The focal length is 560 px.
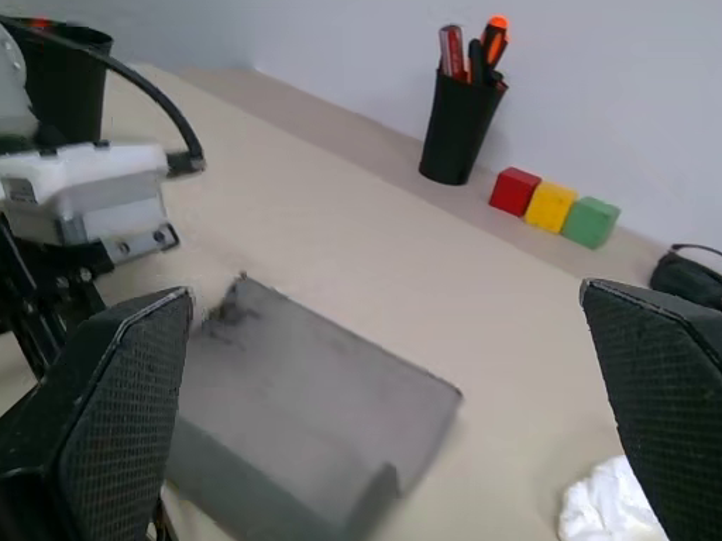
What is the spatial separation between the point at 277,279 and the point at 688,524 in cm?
32.8

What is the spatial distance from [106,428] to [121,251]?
16.0 centimetres

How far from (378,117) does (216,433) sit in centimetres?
64.7

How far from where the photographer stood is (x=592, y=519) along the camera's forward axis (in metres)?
0.260

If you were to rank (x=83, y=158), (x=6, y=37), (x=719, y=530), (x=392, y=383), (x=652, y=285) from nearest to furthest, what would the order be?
(x=719, y=530), (x=83, y=158), (x=6, y=37), (x=392, y=383), (x=652, y=285)

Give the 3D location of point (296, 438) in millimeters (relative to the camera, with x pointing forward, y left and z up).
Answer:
(270, 31, -82)

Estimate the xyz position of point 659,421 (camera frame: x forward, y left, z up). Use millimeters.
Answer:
(79, -41, -21)

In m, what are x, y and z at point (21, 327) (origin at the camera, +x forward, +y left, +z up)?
(0.211, 0.134, -0.023)

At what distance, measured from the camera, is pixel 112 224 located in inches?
7.63

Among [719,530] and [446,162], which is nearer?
[719,530]

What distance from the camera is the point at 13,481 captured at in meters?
0.053

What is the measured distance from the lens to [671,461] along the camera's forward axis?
3.00 inches

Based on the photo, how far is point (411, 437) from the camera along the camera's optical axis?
0.288m

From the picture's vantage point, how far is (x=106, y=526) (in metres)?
0.064

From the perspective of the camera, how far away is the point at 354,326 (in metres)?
0.359

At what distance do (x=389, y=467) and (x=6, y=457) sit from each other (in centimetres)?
23.2

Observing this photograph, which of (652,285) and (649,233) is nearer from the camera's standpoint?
(652,285)

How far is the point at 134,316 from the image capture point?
0.080 metres

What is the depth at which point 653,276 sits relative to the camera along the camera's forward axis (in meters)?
0.528

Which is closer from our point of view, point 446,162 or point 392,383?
point 392,383

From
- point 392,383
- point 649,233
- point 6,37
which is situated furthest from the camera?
point 649,233

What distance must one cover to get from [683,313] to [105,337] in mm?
78

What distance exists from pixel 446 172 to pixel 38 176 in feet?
1.778
